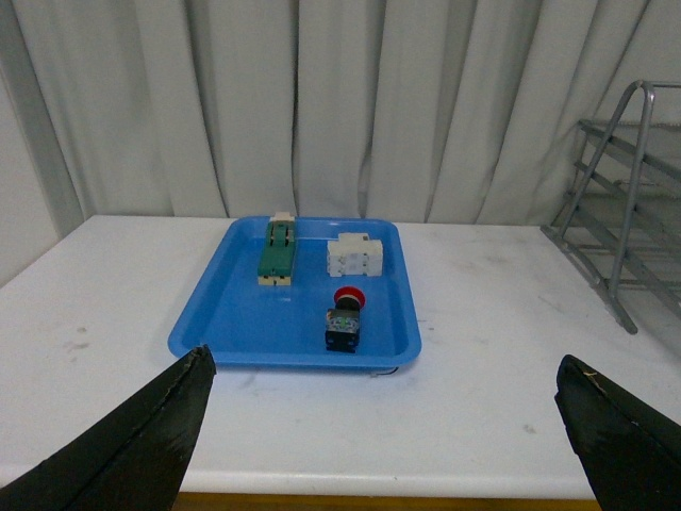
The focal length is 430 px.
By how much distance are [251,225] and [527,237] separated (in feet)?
1.494

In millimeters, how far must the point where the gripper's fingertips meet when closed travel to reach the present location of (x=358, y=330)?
356

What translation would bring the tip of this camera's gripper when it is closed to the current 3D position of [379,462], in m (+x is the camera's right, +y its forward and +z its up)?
(0.024, 0.255, -0.148)

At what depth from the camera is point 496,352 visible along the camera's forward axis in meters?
0.473

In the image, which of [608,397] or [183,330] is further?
[183,330]

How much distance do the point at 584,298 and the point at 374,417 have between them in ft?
1.167

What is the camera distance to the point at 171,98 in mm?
610

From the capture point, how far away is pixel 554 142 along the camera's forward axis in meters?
0.649

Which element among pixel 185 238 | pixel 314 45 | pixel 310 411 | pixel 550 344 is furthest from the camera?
pixel 185 238

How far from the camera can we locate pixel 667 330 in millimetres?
512

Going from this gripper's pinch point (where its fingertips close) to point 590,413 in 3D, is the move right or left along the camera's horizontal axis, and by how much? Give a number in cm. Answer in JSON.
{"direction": "right", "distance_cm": 4.3}

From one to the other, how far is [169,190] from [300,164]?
22.2cm

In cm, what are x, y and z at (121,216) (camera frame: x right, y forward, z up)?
(-38.7, 75.0, 8.1)

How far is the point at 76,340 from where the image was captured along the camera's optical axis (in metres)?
0.477

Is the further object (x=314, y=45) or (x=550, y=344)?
(x=314, y=45)

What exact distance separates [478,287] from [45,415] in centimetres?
51.2

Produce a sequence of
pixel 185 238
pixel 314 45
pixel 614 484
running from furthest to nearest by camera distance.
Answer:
pixel 185 238 > pixel 314 45 > pixel 614 484

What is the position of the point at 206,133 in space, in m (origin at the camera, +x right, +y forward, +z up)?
(-0.206, 0.656, 0.199)

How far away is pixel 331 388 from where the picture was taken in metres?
0.425

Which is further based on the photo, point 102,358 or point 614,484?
point 102,358

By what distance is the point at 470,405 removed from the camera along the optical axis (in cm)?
41.1

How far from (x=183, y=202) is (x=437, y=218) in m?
0.433

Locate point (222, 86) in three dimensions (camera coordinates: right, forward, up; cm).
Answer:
(-16.6, 59.9, 24.8)

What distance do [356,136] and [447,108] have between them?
140mm

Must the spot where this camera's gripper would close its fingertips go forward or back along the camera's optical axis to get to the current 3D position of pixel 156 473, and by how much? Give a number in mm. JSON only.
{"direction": "back", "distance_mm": 25}

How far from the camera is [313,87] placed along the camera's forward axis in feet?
1.963

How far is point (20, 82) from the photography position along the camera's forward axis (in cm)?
58.7
